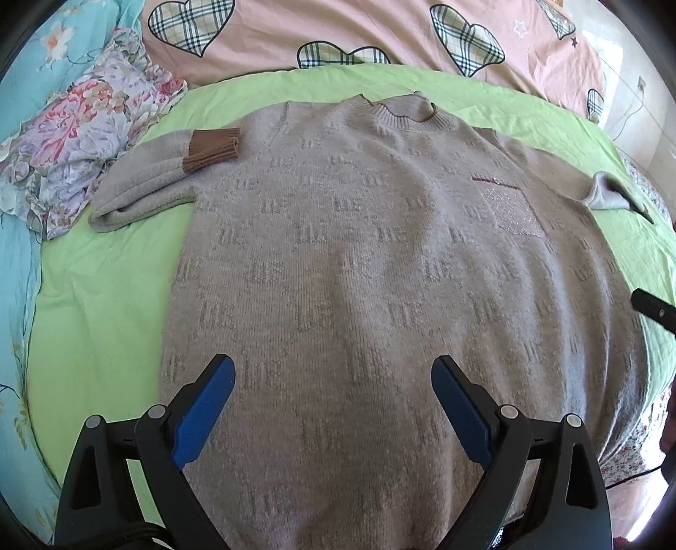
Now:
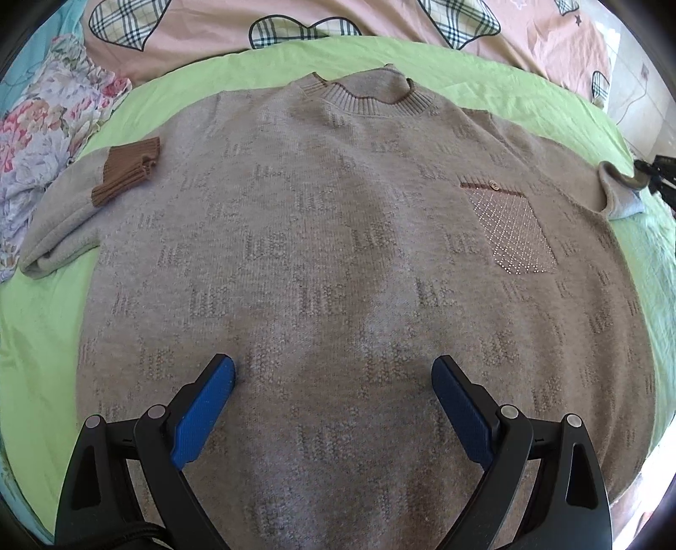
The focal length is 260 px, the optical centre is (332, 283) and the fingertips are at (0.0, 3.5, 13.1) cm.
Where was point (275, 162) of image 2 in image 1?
[344, 155]
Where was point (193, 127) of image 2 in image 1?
[268, 124]
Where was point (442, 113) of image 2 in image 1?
[458, 130]
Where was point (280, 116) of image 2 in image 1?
[340, 124]
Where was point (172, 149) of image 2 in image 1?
[253, 138]
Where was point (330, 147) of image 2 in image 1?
[381, 148]
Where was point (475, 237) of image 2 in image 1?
[484, 209]
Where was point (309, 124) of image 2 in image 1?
[362, 132]
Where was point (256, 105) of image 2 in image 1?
[317, 114]
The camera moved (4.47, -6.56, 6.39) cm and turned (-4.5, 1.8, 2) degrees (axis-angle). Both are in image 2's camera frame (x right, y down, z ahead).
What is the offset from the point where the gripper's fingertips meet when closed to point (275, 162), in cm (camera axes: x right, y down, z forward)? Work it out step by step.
In image 1: (344, 155)
Lens distortion: too large to triangulate
Depth: about 18.5 cm
Right of the camera: about -4.5 cm
Down from the camera: about -9.4 cm
From the fingertips = (right, down, depth) - fingertips = (-4.5, -9.4, 18.5) - (0.0, 3.5, 13.1) = (-4.5, -12.9, 5.4) cm
Between the fingers? no
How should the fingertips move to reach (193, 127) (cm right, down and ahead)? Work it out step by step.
In image 1: (268, 124)
Lens distortion: too large to triangulate
Depth: about 20.8 cm
Right of the camera: about -14.6 cm
Down from the camera: about -16.4 cm
From the fingertips = (right, down, depth) - fingertips = (-14.6, -16.4, 20.8) - (0.0, 3.5, 13.1) = (-14.6, -19.9, 7.7) cm
Between the fingers? no
